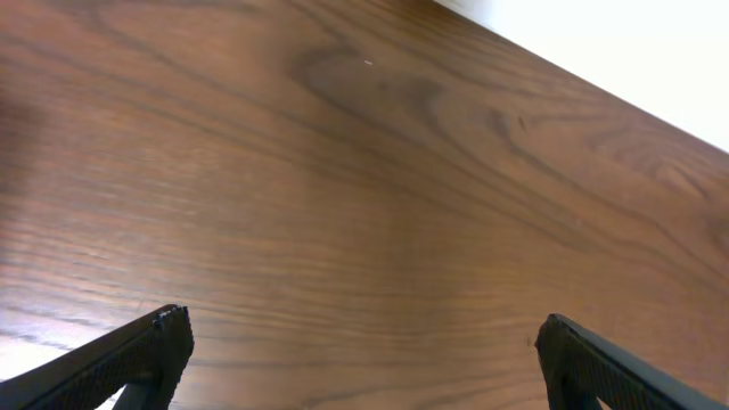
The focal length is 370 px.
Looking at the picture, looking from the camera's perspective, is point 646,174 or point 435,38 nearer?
point 435,38

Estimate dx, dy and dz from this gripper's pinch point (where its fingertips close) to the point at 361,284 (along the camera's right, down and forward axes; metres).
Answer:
(0.001, 0.025, 0.182)

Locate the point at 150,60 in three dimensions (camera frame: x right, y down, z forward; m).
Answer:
(-0.133, -0.090, 0.232)

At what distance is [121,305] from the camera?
0.734ft

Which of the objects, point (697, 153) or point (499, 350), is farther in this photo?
point (697, 153)

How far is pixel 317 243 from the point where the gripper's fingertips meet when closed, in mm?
174

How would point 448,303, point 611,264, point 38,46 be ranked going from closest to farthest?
point 38,46
point 448,303
point 611,264

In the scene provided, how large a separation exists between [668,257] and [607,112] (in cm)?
17.4

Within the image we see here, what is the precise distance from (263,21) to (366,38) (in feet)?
0.250

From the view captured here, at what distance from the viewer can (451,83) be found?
30.7 centimetres

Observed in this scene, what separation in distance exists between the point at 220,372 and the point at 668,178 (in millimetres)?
475

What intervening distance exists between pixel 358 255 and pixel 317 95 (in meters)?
0.121

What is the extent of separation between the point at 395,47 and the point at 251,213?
0.170m

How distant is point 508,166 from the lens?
0.325 metres

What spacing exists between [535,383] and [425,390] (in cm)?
11.3

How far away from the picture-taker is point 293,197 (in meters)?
0.260

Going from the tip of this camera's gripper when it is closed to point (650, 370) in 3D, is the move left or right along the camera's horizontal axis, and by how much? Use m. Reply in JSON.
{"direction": "right", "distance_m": 0.052}

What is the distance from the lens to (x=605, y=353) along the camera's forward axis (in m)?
0.071

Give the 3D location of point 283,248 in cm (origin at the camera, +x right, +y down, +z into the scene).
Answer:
(-5.4, 3.2, 25.7)

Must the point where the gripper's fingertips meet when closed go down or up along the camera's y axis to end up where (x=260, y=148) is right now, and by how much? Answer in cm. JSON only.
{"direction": "up", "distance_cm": 7.3}

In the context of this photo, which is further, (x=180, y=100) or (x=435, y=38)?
(x=435, y=38)

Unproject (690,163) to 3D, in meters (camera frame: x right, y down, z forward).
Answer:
(0.371, -0.045, 0.411)

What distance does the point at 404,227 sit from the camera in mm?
289

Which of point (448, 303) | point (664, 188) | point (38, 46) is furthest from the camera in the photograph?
point (664, 188)

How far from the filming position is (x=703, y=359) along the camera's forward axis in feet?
1.343

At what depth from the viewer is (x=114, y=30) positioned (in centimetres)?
22.6

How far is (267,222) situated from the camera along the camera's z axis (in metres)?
0.254
